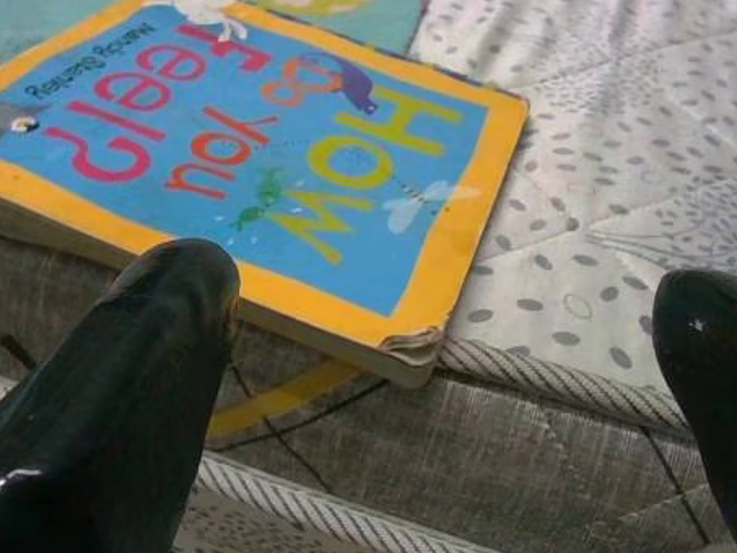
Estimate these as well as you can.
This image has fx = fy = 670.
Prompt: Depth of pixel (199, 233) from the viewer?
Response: 0.212 meters

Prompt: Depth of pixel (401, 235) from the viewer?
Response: 0.226 meters

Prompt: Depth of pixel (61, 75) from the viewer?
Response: 0.255 meters

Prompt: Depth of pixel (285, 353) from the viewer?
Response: 0.209 meters

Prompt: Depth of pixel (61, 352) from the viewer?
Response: 0.069 meters

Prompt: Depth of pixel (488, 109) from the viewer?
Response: 0.289 meters

